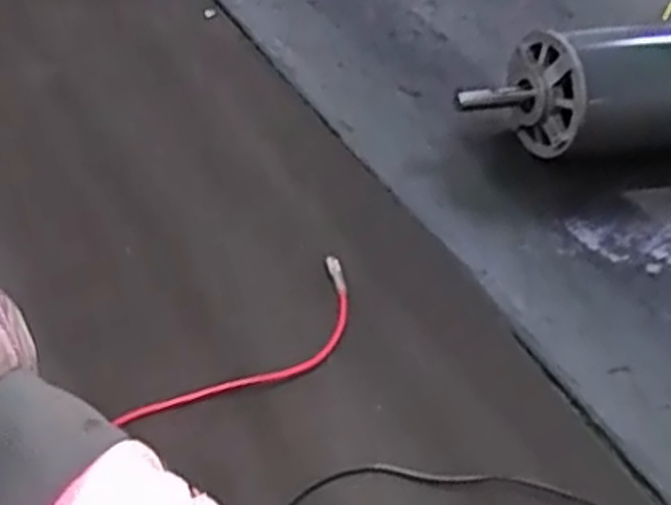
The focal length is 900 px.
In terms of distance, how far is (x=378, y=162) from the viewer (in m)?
0.575

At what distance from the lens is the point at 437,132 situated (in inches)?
24.35

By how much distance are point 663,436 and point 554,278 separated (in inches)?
3.97

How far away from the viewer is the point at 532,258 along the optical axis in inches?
21.86

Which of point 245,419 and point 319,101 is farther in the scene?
point 319,101

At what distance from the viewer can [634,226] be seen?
1.965ft

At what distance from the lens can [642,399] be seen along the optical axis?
19.76 inches

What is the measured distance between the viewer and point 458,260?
0.533 metres

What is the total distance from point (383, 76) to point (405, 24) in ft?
0.249

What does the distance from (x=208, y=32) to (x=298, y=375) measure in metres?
0.284

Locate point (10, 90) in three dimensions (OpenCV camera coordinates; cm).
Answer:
(-22.0, -10.9, 57.5)

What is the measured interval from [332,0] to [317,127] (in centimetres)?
17.1

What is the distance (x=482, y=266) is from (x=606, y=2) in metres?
0.355

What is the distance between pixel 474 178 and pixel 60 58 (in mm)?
287

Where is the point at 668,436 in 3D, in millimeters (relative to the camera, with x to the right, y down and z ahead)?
(155, 86, 489)

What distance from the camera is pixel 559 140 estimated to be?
1.941 ft

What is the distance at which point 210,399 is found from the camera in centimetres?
43.8

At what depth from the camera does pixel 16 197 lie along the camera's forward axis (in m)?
0.549

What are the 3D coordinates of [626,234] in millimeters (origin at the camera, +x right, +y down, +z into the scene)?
(170, -14, 590)
